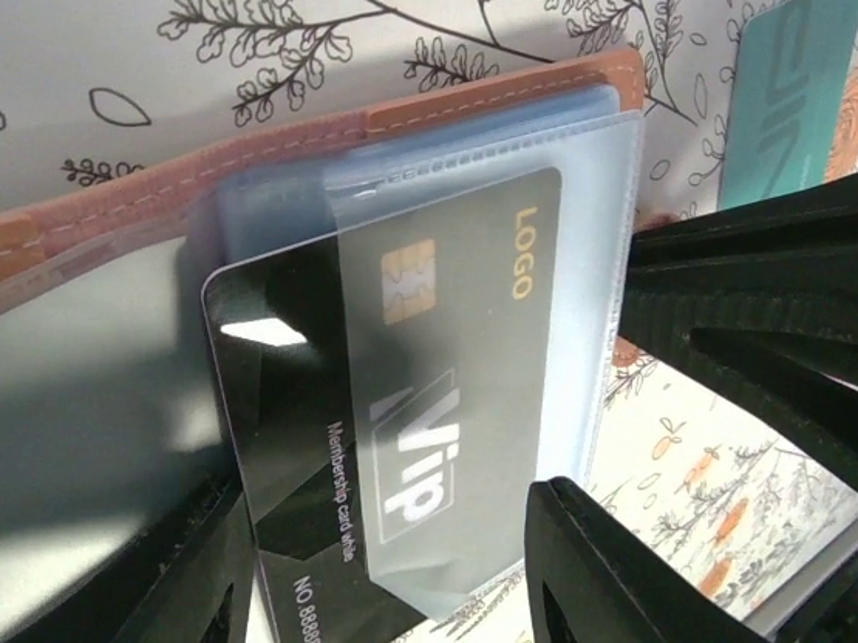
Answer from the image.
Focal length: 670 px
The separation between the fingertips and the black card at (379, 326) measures 3 centimeters.
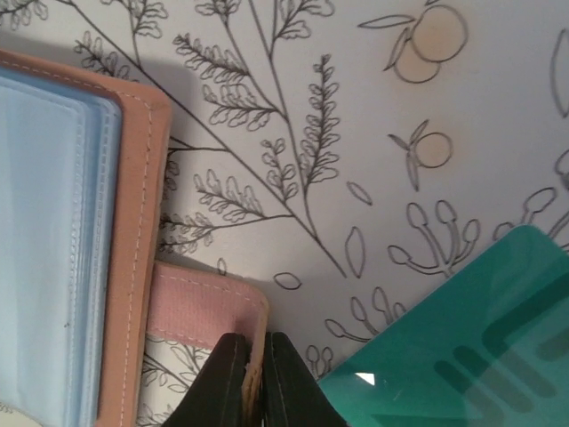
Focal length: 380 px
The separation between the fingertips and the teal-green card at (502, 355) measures 5 centimeters.
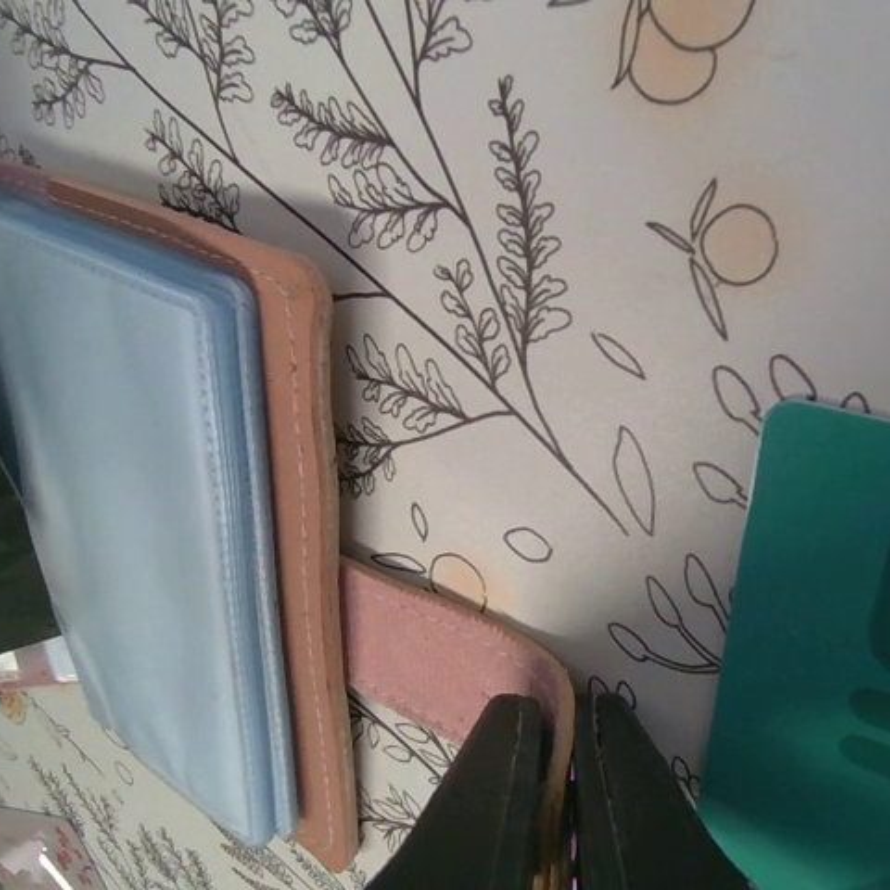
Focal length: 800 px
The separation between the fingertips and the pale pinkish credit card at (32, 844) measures 23 centimeters.
